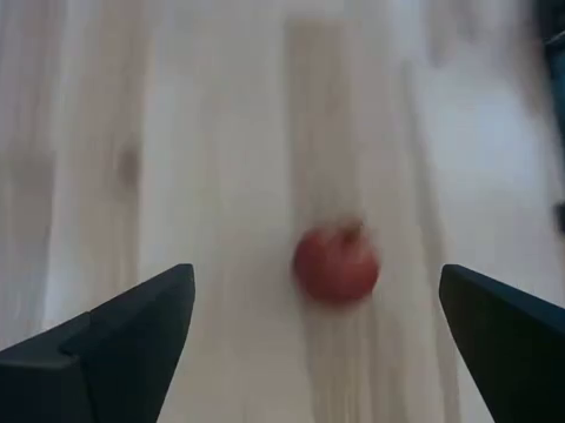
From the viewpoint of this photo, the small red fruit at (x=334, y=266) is 18.8 cm away.
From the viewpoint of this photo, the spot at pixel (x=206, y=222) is 22.0 cm away.
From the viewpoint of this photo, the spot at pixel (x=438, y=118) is 28.5 cm away.
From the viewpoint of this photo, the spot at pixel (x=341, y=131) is 25.9 cm away.
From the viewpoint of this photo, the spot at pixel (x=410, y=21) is 30.2 cm away.
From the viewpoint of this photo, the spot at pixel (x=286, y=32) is 26.8 cm away.
